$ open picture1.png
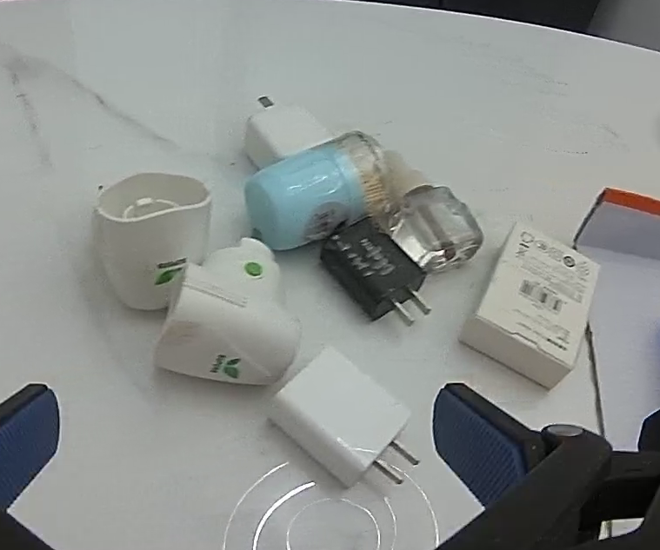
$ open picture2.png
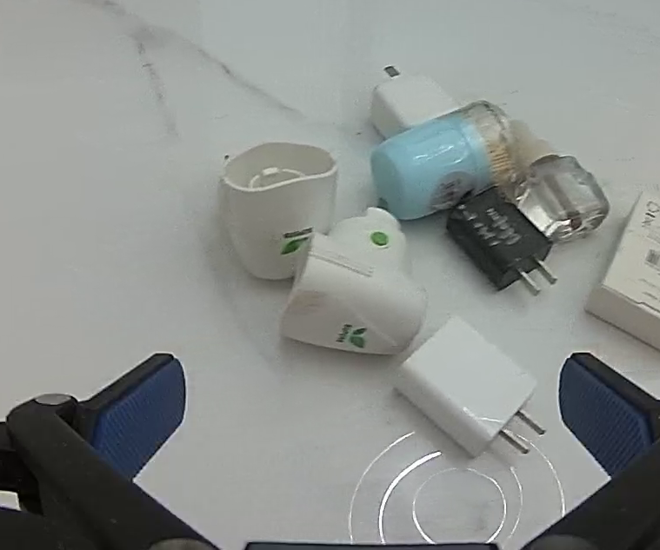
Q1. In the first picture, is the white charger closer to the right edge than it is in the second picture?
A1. no

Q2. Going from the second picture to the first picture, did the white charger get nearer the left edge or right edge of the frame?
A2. left edge

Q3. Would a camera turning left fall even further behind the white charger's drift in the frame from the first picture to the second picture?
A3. yes

